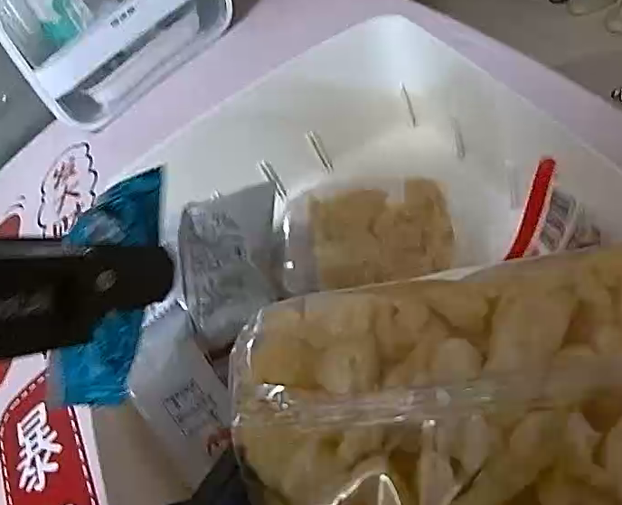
Tell me the distance from the camera to the point at (301, 500). Answer: ~9.1 centimetres.
If you measured from the camera, would the point at (243, 480) or the point at (0, 160) be closer? Answer: The point at (243, 480).
what is distance of the point at (428, 269) to the camera Answer: ~25.3 centimetres.
Which is nearer in depth, the point at (292, 46) or the point at (37, 393)? Answer: The point at (37, 393).
Estimate how far from the lens the point at (574, 344) is. Answer: ~8.5 centimetres.
